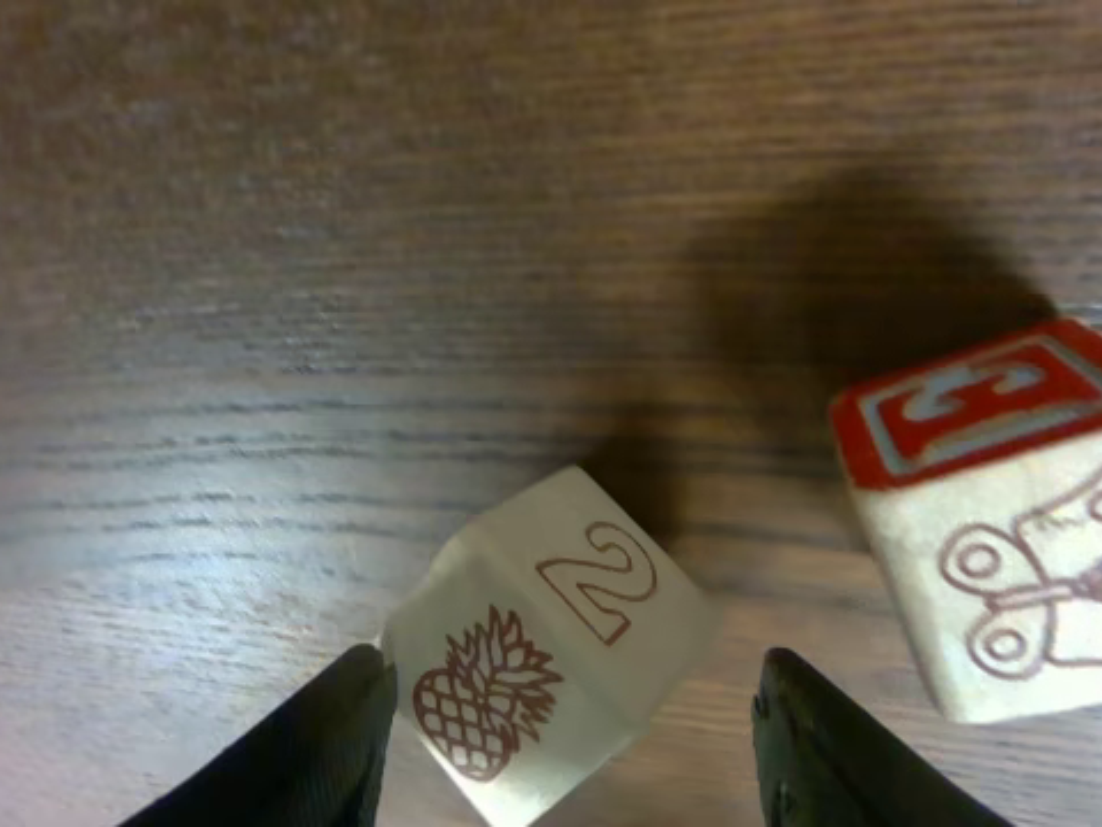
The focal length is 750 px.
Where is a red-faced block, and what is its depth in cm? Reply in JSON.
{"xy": [1027, 460], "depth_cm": 6.9}
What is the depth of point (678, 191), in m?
0.095
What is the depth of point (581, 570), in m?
0.096
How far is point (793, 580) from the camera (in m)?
0.113
